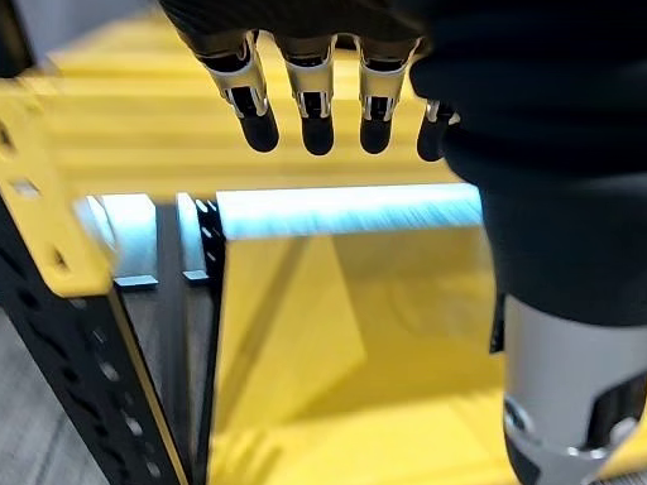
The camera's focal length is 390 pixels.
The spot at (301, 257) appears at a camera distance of 616 millimetres.
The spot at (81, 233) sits 183 millimetres from the camera.
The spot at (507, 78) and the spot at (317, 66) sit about 107 millimetres from each other.
